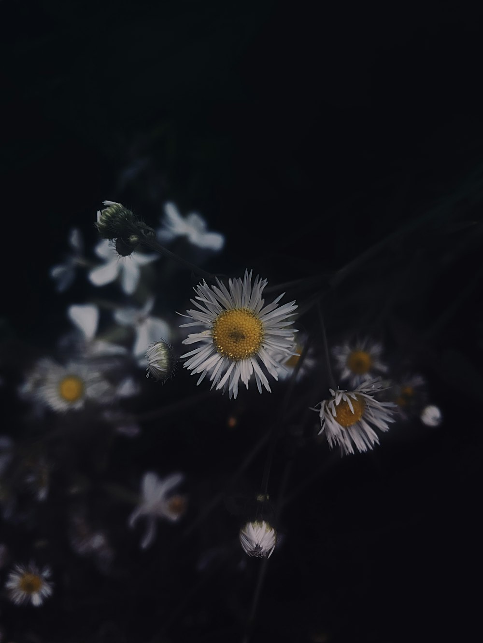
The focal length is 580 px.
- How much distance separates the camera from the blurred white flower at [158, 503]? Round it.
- 12 cm.
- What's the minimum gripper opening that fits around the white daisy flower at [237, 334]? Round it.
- 2 cm.
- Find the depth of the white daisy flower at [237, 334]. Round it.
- 9 cm.
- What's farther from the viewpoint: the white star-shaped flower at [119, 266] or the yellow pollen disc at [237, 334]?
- The white star-shaped flower.
